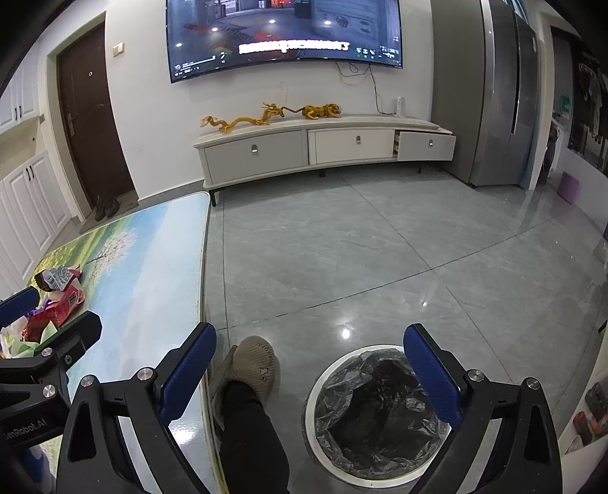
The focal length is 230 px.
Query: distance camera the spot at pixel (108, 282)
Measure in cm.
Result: I'd say 22.7cm.
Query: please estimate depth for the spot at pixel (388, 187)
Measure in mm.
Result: I'd estimate 1408mm.
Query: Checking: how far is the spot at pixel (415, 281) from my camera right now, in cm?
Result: I'd estimate 80.7cm.
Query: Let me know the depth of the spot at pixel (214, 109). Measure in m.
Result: Its depth is about 1.167m.
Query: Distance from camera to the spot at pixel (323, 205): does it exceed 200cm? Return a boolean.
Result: false
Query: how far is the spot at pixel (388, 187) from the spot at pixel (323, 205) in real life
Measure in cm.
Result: About 49.6cm.
